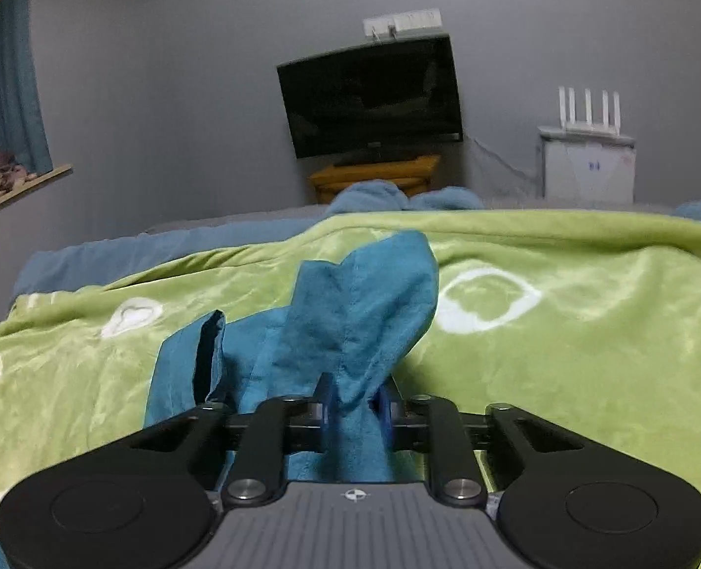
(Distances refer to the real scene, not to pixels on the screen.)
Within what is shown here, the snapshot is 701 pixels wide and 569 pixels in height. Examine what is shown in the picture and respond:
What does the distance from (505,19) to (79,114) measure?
2.17m

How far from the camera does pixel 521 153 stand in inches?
52.91

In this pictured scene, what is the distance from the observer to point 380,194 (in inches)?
20.78

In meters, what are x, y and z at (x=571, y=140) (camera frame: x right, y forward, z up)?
(0.879, 1.176, 0.581)

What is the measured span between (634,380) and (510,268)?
0.558 feet

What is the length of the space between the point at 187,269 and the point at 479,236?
428 millimetres

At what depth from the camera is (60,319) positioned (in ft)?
1.49

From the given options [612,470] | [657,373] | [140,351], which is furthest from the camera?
[140,351]

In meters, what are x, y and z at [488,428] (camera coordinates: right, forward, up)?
(0.036, 0.084, -0.037)

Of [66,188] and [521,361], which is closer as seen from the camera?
[521,361]

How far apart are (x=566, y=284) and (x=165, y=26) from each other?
2445mm

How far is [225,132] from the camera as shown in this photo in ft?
5.93

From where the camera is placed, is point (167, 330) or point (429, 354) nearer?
point (429, 354)

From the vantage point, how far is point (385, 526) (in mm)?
47

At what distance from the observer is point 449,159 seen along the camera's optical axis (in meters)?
1.48

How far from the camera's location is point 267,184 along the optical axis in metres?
1.87

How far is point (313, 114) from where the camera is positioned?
1481mm

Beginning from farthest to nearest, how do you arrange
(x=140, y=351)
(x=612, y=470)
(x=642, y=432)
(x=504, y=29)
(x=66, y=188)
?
1. (x=66, y=188)
2. (x=504, y=29)
3. (x=140, y=351)
4. (x=642, y=432)
5. (x=612, y=470)

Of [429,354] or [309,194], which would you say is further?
[309,194]

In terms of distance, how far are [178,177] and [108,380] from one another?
6.729ft

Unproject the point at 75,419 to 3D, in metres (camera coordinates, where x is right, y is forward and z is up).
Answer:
(-0.307, 0.298, -0.148)

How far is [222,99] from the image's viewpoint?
5.635ft

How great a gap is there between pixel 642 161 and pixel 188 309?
170.4 centimetres
